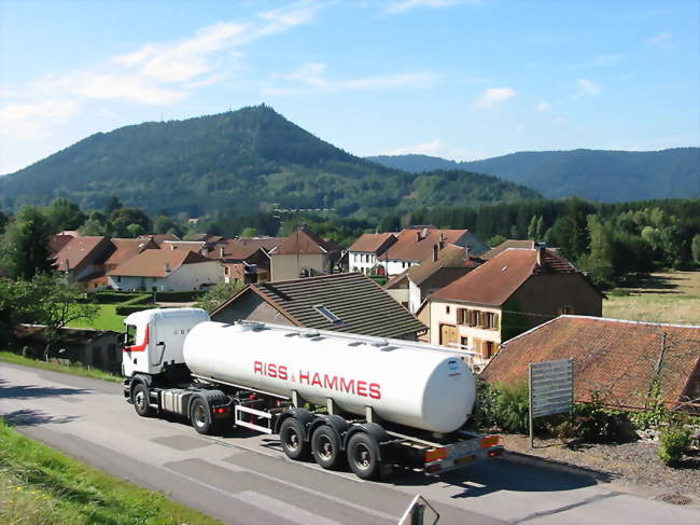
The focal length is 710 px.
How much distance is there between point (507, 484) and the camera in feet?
48.5

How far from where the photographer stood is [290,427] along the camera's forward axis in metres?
16.9

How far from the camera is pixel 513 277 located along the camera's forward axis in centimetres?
4281

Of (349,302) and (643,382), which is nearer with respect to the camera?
(643,382)

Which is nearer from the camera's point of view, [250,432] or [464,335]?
[250,432]

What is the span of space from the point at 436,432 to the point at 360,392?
1.91 meters

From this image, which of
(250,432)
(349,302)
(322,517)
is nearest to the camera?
(322,517)

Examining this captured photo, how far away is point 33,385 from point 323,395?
16.1 meters

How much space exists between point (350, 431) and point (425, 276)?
46.0 meters

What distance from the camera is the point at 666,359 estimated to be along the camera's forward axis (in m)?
23.0

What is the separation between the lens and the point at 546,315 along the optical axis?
4206cm

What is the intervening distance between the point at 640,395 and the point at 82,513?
16190mm

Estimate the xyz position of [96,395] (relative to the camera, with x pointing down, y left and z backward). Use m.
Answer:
(4.76, 9.12, -25.48)

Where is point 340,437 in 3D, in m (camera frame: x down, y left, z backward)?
(3.82, 0.20, -15.53)

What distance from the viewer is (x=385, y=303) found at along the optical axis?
30109 millimetres

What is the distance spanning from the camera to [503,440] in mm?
17891

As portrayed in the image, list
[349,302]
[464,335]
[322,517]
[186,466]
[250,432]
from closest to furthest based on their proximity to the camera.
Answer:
[322,517] < [186,466] < [250,432] < [349,302] < [464,335]

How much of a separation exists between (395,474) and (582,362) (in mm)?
11972

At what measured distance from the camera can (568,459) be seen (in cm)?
1608

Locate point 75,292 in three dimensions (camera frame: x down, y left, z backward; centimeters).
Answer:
(191, 1738, -4497)

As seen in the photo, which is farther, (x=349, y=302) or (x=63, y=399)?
(x=349, y=302)

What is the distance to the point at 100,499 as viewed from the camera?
12453mm

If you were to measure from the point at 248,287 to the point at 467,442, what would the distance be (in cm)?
1595
